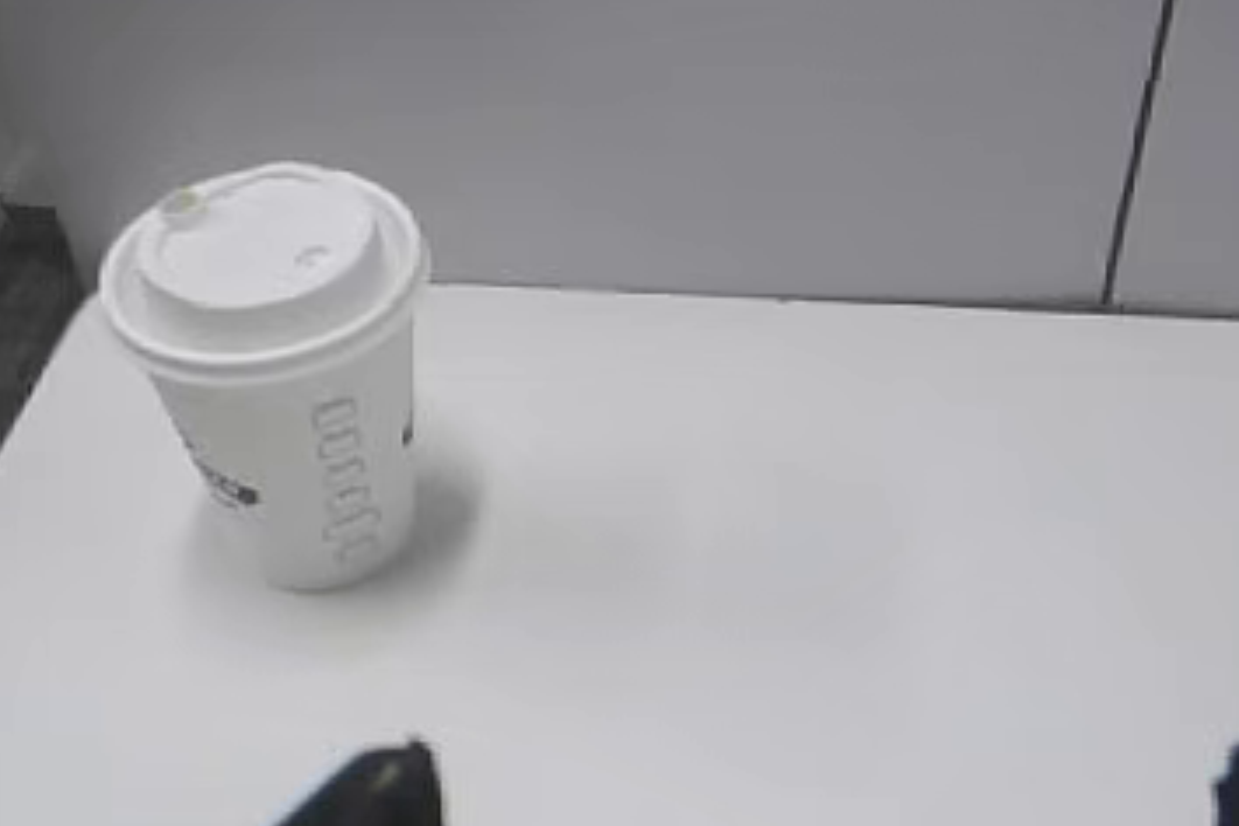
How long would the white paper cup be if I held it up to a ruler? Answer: It's 12 cm long.
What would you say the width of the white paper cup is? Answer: 8 cm or so.
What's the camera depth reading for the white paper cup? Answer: About 47 cm from the camera.
